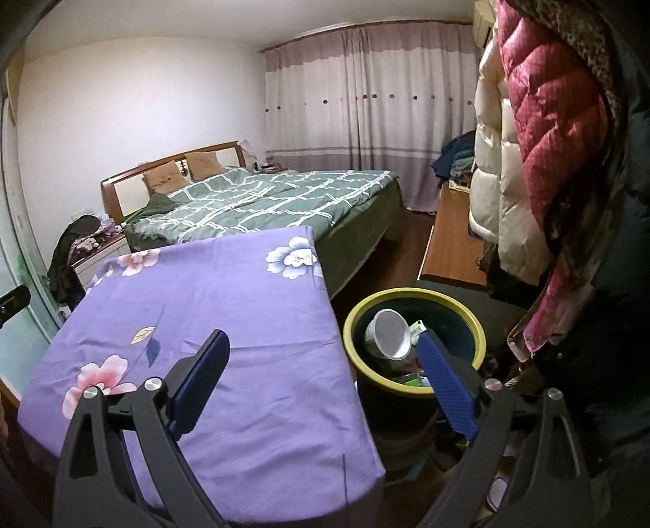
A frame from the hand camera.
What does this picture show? It shows a bedroom seen from a gripper's camera, with a bed, a purple flowered cloth, a yellow-rimmed bin and hanging jackets.
So how far away from us is the point @ (451, 244) in this picture? Report lengths in mm. No need to be exact. Tell me briefly. I'd estimate 872 millimetres.
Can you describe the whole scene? This is a bedroom with a made bed against a pale wall and long curtains drawn at the back. In front are a surface covered by a purple flowered cloth and a yellow-rimmed bin with some items in it, while jackets hang on the right. Two dark gripper arms with blue pads reach in from the bottom.
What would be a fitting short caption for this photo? Gripper view of a bedroom
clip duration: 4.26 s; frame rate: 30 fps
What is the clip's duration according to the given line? 4.26 s
Quick one: the spot at pixel (533, 267) or the spot at pixel (330, 127), which is farther out from the camera? Tell me briefly. The spot at pixel (330, 127) is further.
Say the depth of the purple flowered cloth @ (228, 309). Report lengths in mm. No need to be exact. Tell me briefly. Maybe 368 millimetres.
what depth is the white plastic cup @ (388, 335) at
Report lengths in mm. No need to be exact. Tell me briefly. I'd estimate 407 millimetres.
